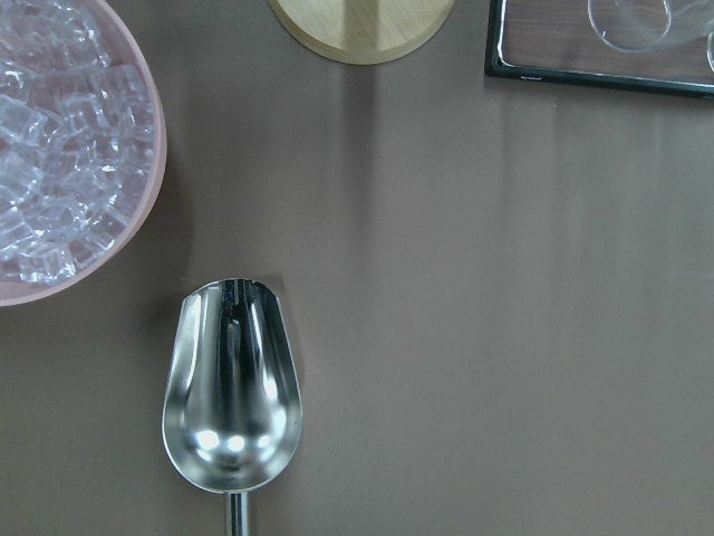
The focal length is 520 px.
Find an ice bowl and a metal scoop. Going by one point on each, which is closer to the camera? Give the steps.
Ice bowl: pixel (83, 127), depth ≈ 33.0 cm
Metal scoop: pixel (231, 421), depth ≈ 36.6 cm
Comparison: 33.0 < 36.6
Closer: ice bowl
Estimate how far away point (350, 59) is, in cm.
38.2
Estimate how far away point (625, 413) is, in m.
0.42
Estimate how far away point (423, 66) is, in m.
0.39
